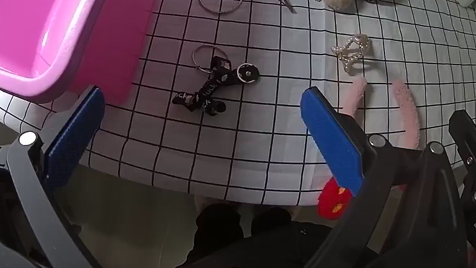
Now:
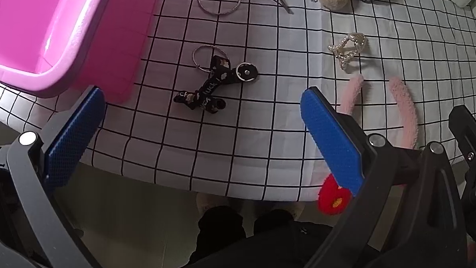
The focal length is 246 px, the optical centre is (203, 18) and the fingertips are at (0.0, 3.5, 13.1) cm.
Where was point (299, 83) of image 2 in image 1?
[301, 85]
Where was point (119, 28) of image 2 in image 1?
[116, 26]
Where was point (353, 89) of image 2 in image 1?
[356, 92]
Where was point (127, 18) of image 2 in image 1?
[125, 16]
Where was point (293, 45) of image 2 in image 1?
[295, 46]
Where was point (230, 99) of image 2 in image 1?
[231, 101]
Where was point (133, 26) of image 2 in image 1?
[132, 24]
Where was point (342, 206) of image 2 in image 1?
[342, 210]
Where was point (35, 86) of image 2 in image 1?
[29, 91]
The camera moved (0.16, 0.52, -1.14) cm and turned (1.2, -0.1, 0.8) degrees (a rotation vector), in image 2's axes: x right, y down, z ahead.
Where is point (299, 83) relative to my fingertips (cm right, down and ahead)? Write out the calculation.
In image 1: (301, 85)
Lens distortion: too large to triangulate
Estimated depth ≈ 32.0 cm
Right of the camera ≈ 13.5 cm
Down from the camera ≈ 9.1 cm
Offset = (right, down, depth) - fingertips = (13.5, 9.1, 32.0) - (0.0, 3.5, 13.1) = (13.5, 5.6, 18.9) cm
Between the fingers? no
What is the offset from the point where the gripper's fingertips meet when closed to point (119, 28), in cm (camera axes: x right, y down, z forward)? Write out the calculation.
In image 1: (116, 26)
Lens distortion: small
Corrected for the turn = (116, 26) rotated by (-1.2, 0.1, -0.8) degrees = (117, 32)
Shift in y = 32 - 28 = 4 px, too small to triangulate
Estimated depth ≈ 26.4 cm
Right of the camera ≈ -9.5 cm
Down from the camera ≈ 1.1 cm
Offset = (right, down, depth) - fingertips = (-9.5, 1.1, 26.4) - (0.0, 3.5, 13.1) = (-9.5, -2.4, 13.3) cm
Between the fingers? no
